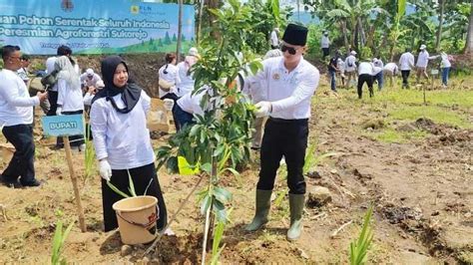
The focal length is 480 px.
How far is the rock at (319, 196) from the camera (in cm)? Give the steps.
Edges: (308, 196), (332, 196)
Physical size ≈ 23.1 cm
Size in the image = 332 - 308 = 24 px
Distance = focal length * physical size / size in the image = 480 * 23.1 / 24 = 462.0 cm
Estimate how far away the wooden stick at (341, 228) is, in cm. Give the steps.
Edges: (330, 237), (352, 219)
Physical size ≈ 23.4 cm
Size in the image = sqrt((352 - 330)^2 + (237 - 219)^2) = 28 px
Distance = focal length * physical size / size in the image = 480 * 23.4 / 28 = 401.1 cm
